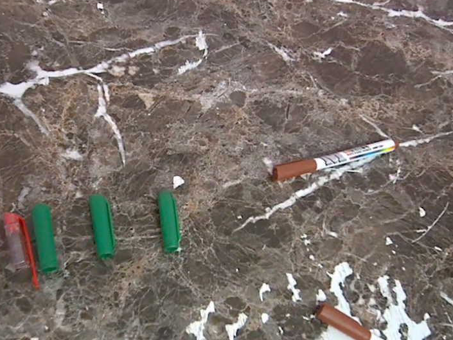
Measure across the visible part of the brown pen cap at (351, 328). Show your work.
Real span ≈ 4.5 cm
Edges: (318, 308), (369, 339)
Span in pixels = √((369 - 318)² + (339 - 308)²) = 60 px
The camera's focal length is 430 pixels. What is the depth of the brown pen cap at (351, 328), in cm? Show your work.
Depth = focal length · real span / span in pixels = 430 · 4.5 / 60 = 32.2 cm
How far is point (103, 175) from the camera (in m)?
0.33
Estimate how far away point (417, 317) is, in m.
0.35
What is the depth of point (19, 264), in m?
0.28
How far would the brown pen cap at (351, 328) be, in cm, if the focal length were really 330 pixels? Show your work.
Depth = focal length · real span / span in pixels = 330 · 4.5 / 60 = 24.8 cm
